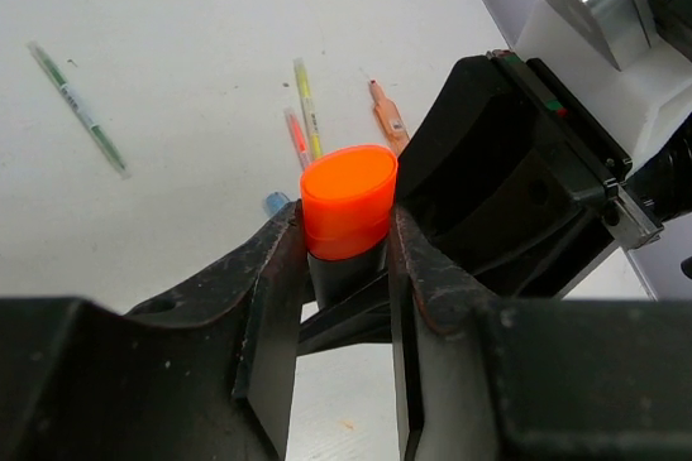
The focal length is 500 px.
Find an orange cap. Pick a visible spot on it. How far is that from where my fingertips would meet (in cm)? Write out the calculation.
Where the fingertips would meet: pixel (348, 218), depth ≈ 14.9 cm
Orange cap: pixel (348, 186), depth ≈ 13.1 cm
Ahead = object depth - fingertip depth = 13.1 - 14.9 = -1.8 cm
Right of the fingertips ≈ 0.1 cm
Down from the fingertips ≈ -1.1 cm
Straight-line distance = √(ahead² + right² + down²) = √((-1.8)² + 0.1² + (-1.1)²) = 2.1 cm
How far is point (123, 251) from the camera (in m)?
0.405
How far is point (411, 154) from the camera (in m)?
0.180
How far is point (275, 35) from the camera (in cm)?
57.3
